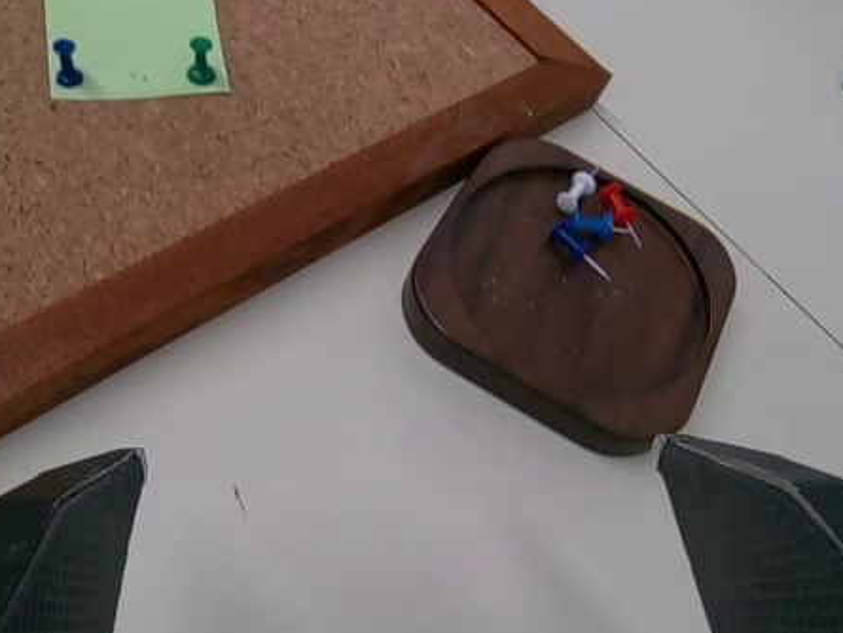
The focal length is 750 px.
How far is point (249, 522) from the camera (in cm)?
18.1
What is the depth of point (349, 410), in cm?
19.8
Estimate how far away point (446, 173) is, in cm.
22.9
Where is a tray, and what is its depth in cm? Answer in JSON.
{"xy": [573, 296], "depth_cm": 21.5}
